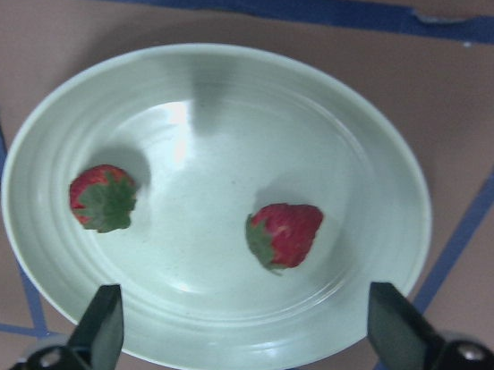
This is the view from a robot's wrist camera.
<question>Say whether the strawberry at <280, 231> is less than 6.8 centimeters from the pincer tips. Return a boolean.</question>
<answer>true</answer>
